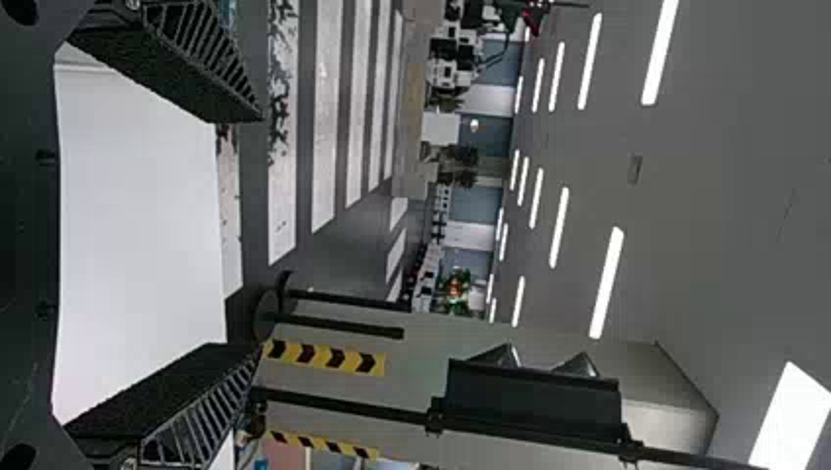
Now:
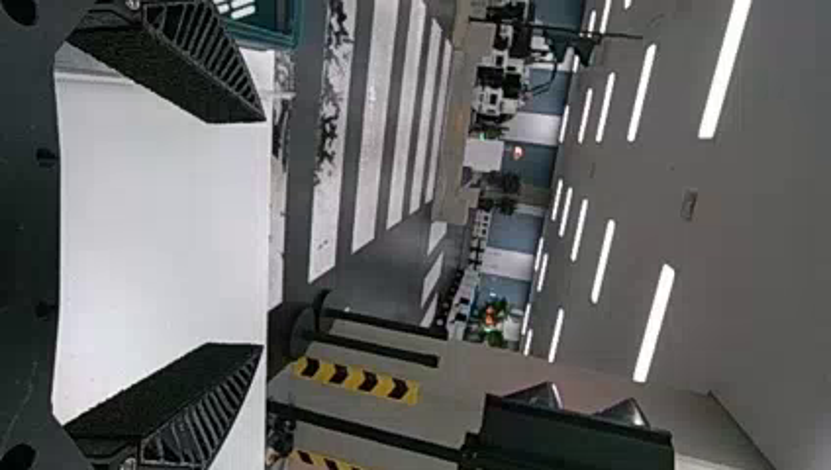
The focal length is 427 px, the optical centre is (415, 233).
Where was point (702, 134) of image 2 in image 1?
[645, 101]
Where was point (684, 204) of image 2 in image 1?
[631, 168]
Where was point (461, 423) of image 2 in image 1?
[427, 389]
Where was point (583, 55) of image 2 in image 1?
[533, 25]
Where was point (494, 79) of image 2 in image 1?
[448, 51]
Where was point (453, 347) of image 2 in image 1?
[418, 319]
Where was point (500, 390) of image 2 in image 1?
[463, 355]
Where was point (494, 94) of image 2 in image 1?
[448, 67]
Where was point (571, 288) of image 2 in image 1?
[530, 256]
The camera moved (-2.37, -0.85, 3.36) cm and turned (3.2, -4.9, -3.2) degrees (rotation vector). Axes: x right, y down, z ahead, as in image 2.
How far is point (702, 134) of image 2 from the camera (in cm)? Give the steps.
Same point in image 1: (645, 101)
Lens distortion: small
With the camera's turn undone = (645, 101) rotated by (-3.2, 4.9, 3.2) degrees = (697, 135)
Disparity in x = 697 - 702 = -5 px, too small to triangulate
Depth ≈ 365.0 cm
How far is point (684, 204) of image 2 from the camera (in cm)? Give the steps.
Same point in image 1: (631, 168)
Lens distortion: small
With the camera's turn undone = (631, 168) rotated by (-3.2, 4.9, 3.2) degrees = (680, 203)
Disparity in x = 680 - 684 = -4 px, too small to triangulate
Depth ≈ 373.1 cm
